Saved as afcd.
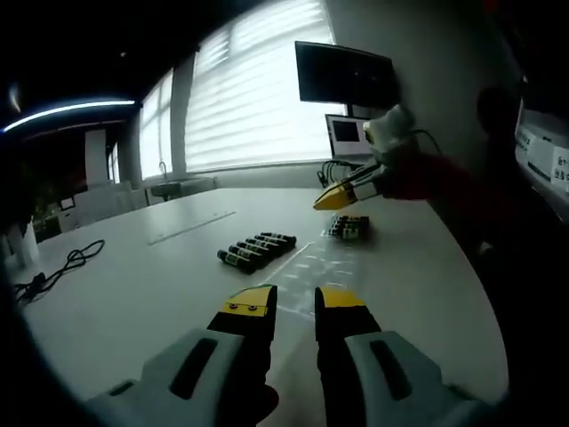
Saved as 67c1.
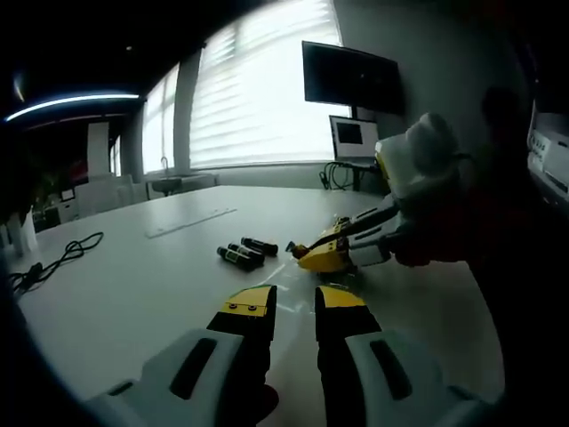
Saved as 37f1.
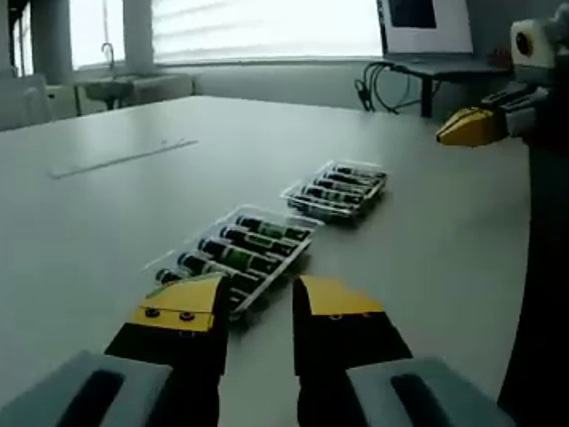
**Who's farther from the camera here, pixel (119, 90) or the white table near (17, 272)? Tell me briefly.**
Pixel (119, 90), I'd say.

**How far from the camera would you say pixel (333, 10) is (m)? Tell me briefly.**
It's about 1.299 m away.

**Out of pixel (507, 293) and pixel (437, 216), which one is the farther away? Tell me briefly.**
Pixel (437, 216) is the more distant one.

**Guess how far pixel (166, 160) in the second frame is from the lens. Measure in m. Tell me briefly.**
Maybe 2.554 m.

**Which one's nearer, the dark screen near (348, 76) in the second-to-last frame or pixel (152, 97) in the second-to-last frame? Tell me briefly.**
I'd say the dark screen near (348, 76) in the second-to-last frame.

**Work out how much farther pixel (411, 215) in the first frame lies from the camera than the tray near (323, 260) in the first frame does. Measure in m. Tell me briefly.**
That's about 0.140 m.

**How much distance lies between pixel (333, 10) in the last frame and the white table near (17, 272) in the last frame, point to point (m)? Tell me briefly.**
Around 1.494 m.

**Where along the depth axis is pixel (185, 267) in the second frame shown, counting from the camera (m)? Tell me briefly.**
Around 0.296 m.

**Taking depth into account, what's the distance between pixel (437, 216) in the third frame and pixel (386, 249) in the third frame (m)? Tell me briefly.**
Roughly 0.089 m.

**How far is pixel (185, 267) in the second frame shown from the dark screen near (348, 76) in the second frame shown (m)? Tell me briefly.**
About 1.191 m, straight-line.

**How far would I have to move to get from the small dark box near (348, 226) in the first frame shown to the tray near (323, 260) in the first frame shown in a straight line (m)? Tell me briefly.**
Around 0.107 m.

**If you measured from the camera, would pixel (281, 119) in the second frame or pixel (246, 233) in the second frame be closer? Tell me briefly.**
Pixel (246, 233) in the second frame, it seems.

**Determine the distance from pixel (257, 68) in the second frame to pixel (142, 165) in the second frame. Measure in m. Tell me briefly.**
I'd say 3.603 m.

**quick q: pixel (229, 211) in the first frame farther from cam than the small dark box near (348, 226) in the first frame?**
Yes

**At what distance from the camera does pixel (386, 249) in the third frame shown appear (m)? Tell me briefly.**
Estimated at 0.305 m.

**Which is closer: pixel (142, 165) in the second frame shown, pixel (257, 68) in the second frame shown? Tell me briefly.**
The nearer one is pixel (257, 68) in the second frame shown.

